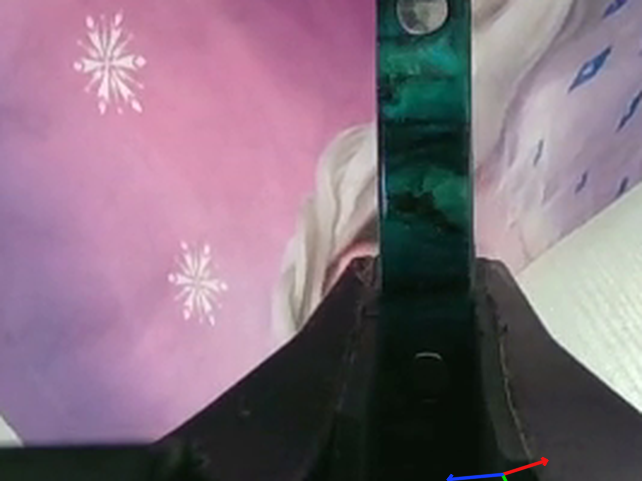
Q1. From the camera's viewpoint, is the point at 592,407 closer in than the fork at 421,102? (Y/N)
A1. Y

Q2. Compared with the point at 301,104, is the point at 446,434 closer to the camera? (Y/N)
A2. Y

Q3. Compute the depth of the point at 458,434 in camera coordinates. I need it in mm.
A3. around 114 mm

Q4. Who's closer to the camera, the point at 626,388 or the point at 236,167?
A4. the point at 626,388

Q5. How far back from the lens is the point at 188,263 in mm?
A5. around 388 mm

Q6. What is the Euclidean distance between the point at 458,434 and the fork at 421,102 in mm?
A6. around 41 mm

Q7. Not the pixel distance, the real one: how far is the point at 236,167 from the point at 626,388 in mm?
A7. around 161 mm

